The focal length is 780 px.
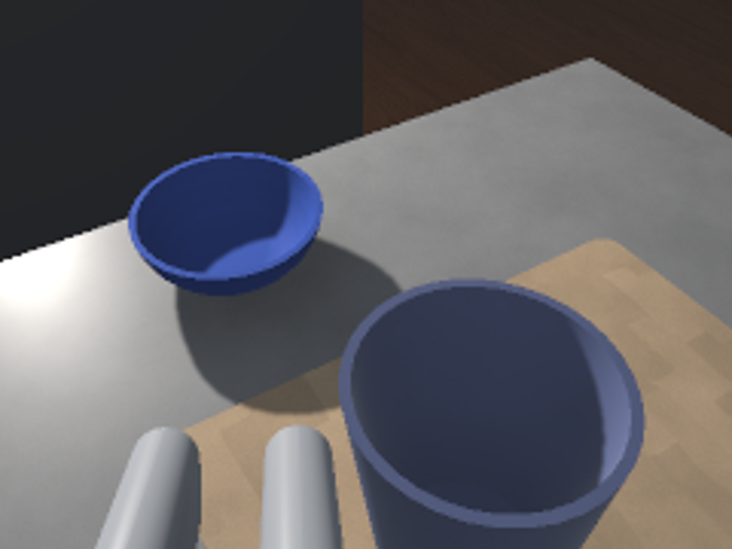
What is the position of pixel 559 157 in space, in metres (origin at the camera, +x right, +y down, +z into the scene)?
(0.100, -0.063, 0.412)

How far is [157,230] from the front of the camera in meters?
0.348

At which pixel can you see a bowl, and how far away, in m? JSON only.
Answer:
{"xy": [227, 224], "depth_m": 0.368}

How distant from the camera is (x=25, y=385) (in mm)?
305

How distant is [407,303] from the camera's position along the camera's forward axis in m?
0.224

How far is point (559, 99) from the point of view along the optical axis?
452 mm

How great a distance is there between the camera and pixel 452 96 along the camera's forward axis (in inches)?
69.66

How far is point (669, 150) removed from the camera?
41.6 centimetres

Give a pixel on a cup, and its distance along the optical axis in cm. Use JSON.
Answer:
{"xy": [486, 440], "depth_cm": 26.2}

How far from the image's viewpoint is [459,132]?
42.8 cm

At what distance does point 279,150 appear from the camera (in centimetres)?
79.0

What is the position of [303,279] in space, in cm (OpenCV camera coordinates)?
(-2.8, 0.1, 34.8)
